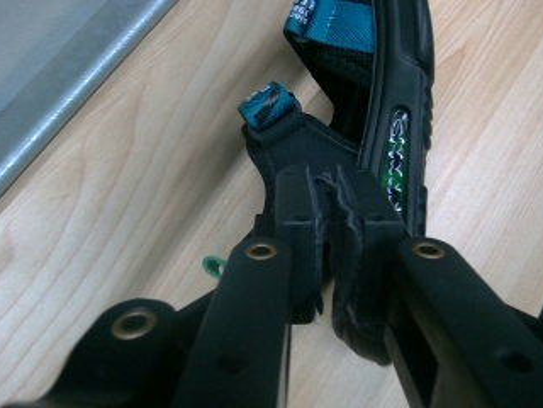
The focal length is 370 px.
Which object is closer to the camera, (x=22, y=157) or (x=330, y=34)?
(x=330, y=34)

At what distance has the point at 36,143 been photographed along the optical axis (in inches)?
7.70

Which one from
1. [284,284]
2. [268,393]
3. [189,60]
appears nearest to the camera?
[268,393]

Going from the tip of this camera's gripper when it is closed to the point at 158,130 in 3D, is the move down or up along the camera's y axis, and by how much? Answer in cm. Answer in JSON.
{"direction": "up", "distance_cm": 3.5}

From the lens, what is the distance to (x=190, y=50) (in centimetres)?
21.3

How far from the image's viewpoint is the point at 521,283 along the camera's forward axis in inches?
7.92

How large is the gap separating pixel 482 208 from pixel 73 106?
234 mm

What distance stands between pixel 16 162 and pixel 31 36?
0.07m

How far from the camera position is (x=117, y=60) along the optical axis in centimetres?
20.7

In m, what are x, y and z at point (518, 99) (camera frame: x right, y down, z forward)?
(0.156, -0.066, 0.221)

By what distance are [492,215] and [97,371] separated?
0.717 ft

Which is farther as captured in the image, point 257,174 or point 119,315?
point 257,174

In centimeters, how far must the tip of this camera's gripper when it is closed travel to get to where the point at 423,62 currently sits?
7.2

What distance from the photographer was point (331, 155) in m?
0.14

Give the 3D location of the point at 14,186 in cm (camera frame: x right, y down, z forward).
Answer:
(-12.9, -0.9, 19.4)

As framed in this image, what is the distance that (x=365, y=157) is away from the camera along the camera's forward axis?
0.458ft

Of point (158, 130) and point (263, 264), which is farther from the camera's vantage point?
point (158, 130)

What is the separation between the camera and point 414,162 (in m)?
0.14

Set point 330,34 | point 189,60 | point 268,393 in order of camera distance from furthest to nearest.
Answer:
1. point 189,60
2. point 330,34
3. point 268,393

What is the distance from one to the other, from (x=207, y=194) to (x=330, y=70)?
0.09 metres

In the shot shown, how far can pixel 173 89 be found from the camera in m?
0.21

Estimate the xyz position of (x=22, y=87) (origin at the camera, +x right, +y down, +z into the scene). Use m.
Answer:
(-0.129, -0.061, 0.200)

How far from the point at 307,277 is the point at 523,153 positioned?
20.1 cm

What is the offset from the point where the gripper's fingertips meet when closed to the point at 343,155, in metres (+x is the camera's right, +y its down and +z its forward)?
(0.017, -0.015, 0.038)

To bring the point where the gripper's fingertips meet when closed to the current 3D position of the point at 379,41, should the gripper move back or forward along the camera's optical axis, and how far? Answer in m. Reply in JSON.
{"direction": "forward", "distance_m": 0.032}

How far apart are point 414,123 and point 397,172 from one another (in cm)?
2.1

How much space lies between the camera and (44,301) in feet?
0.61
